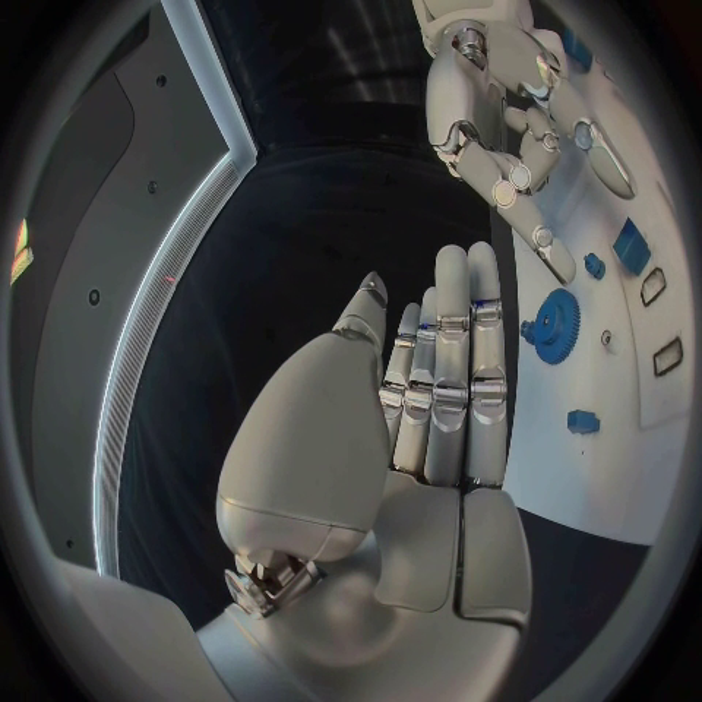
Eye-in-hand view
* **the surface at (252, 347) depth:** 0.706 m
* **the surface at (186, 318) depth:** 0.841 m
* **the surface at (246, 198) depth:** 1.062 m
